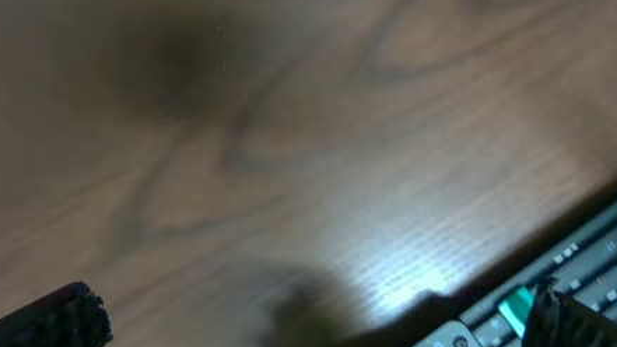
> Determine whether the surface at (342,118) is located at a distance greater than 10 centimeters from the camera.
Yes
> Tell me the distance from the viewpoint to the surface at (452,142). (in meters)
0.313
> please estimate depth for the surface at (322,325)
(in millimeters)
317
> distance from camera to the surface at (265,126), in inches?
12.5
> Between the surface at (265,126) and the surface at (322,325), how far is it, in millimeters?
143
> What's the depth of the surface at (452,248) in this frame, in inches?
12.3
